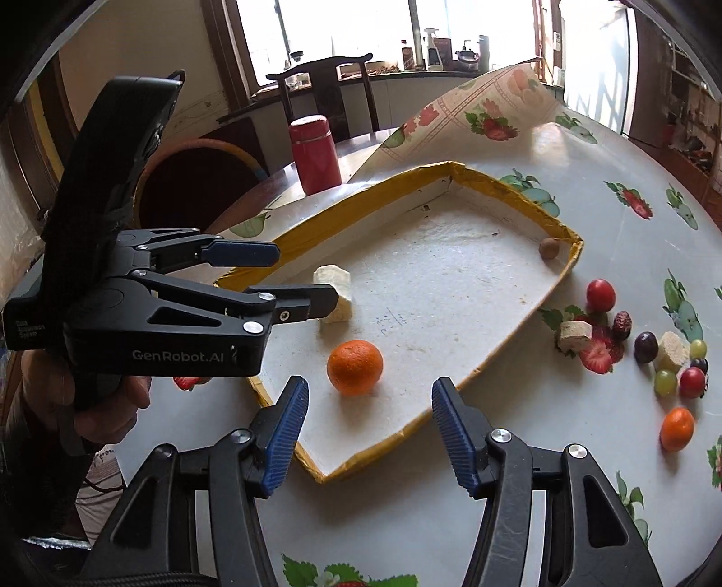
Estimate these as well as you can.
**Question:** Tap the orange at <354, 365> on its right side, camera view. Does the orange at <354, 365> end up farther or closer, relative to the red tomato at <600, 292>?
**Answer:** farther

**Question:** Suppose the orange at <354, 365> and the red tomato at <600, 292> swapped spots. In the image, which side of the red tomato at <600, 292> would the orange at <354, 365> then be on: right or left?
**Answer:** right

